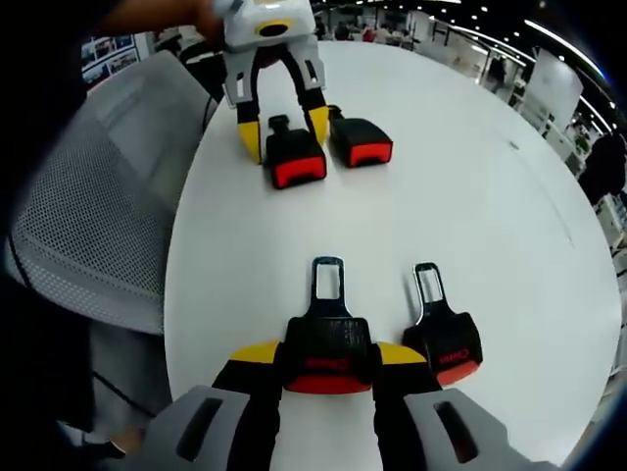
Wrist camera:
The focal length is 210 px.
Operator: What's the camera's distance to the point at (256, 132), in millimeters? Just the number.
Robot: 181
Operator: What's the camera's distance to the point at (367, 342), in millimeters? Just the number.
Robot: 103
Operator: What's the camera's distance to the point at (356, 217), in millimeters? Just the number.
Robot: 178
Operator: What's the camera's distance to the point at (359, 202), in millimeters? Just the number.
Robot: 185
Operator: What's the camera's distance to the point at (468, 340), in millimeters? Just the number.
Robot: 98
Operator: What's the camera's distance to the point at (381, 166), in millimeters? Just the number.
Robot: 210
